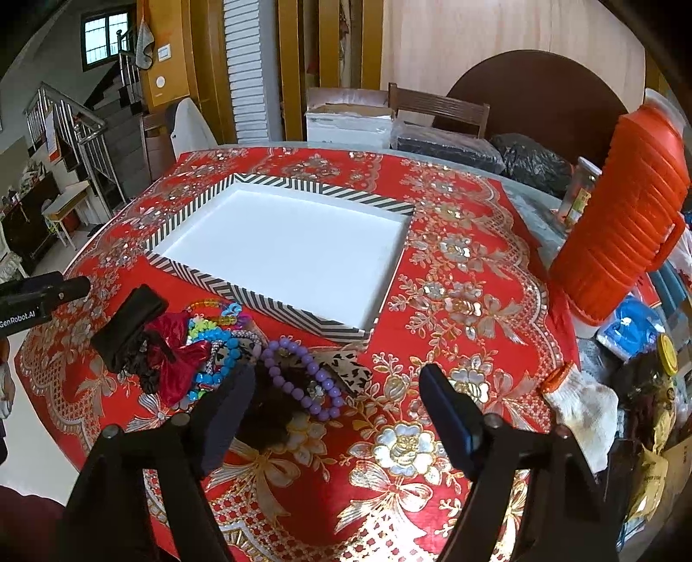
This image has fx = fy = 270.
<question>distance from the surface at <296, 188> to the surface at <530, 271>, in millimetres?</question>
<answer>385 mm</answer>
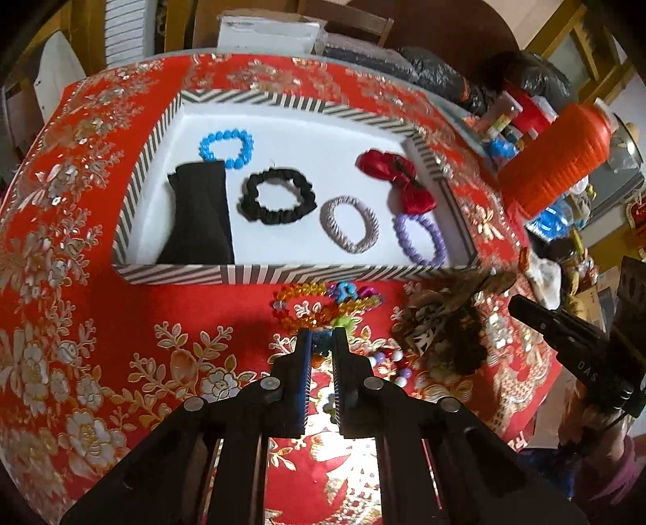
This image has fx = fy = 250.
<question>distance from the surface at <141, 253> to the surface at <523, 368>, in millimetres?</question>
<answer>463 mm</answer>
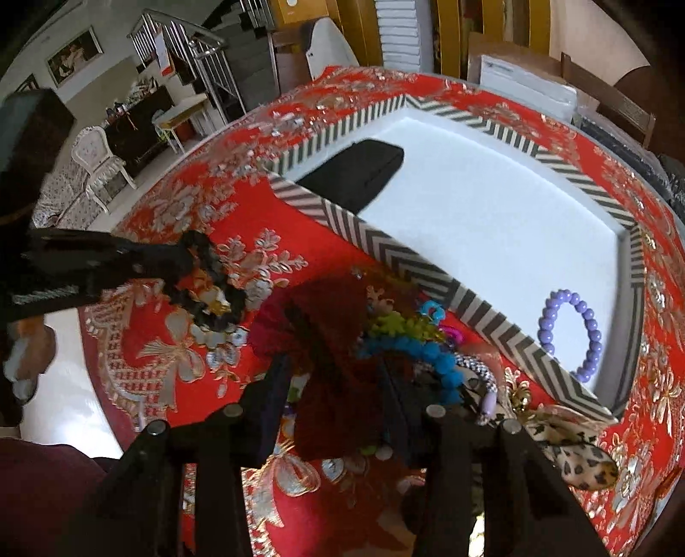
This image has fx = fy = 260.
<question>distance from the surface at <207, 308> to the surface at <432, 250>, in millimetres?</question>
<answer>177 mm</answer>
